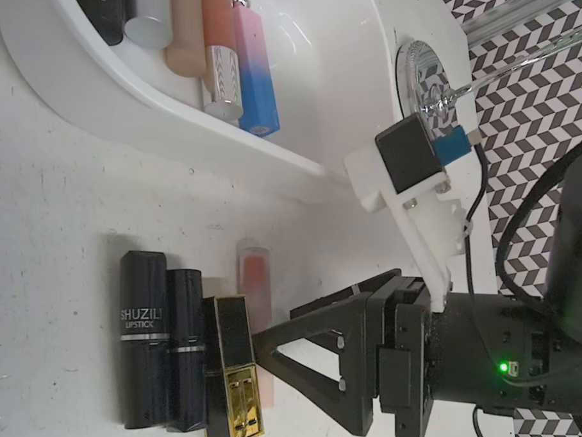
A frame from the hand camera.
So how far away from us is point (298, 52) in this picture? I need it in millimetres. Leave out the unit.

379

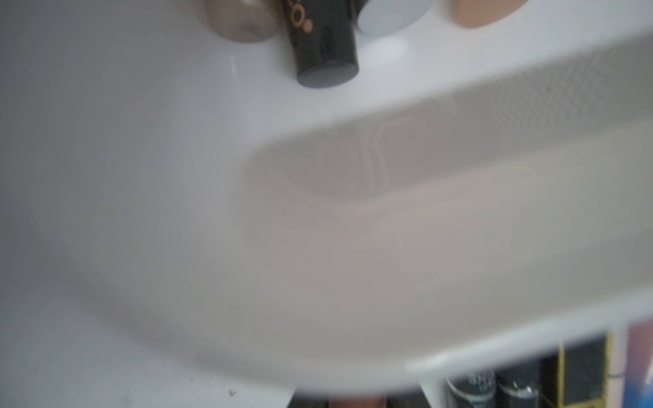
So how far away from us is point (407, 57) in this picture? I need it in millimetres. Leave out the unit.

82

